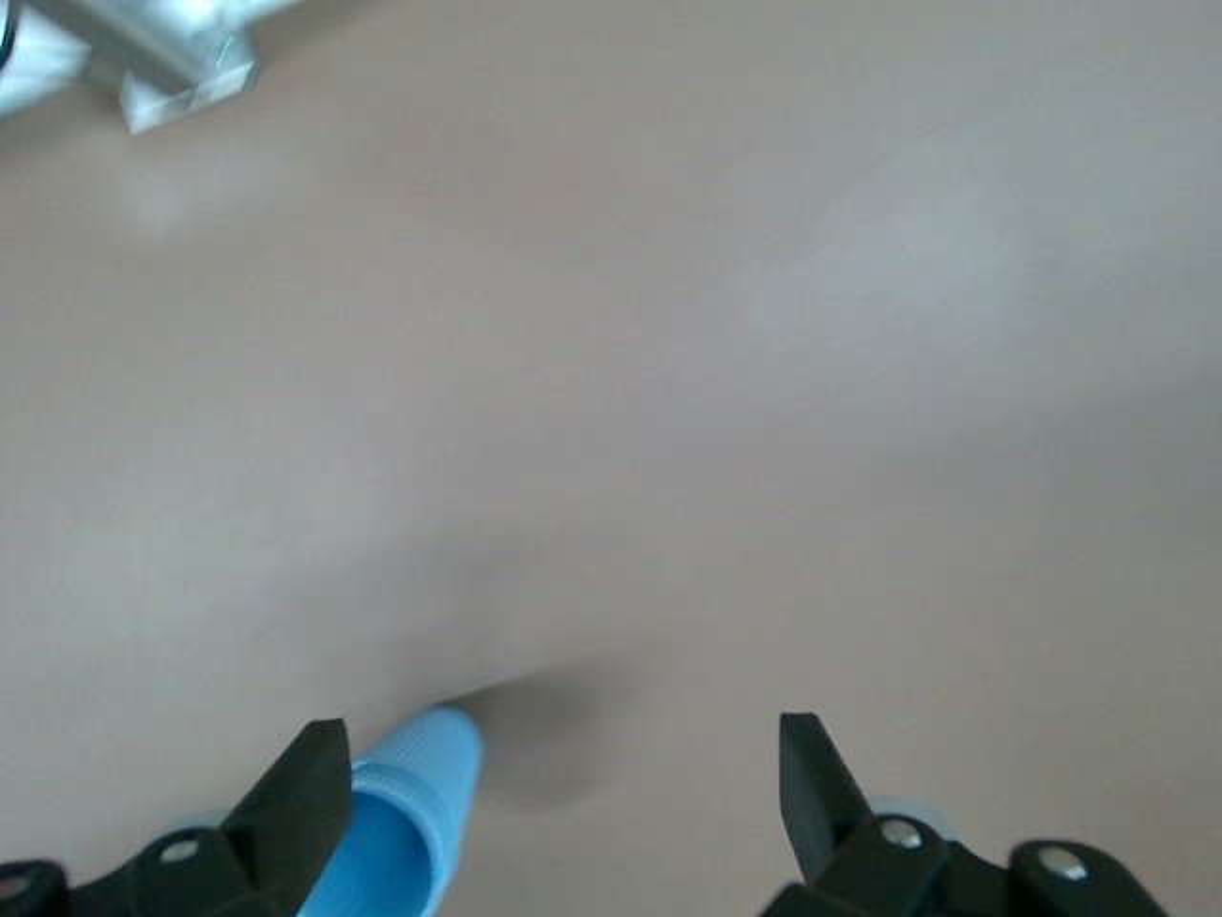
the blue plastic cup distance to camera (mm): 356
